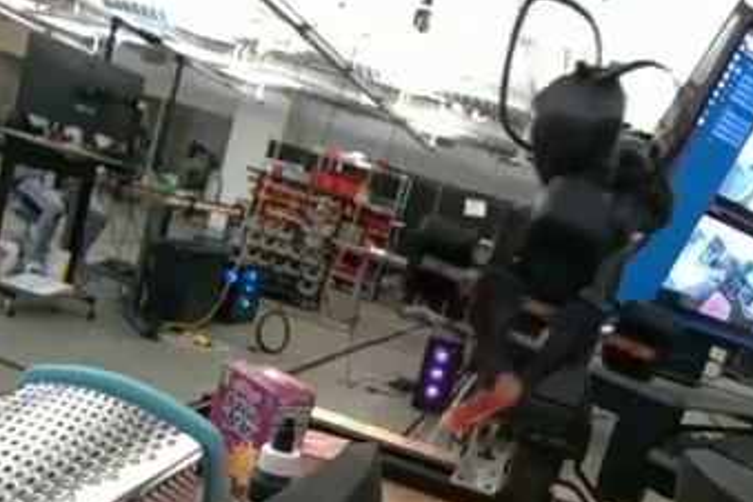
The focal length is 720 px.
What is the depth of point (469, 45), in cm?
424.5
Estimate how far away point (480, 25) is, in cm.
419.3
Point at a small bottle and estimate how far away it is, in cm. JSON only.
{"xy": [278, 458], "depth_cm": 49.8}
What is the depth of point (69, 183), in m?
3.354
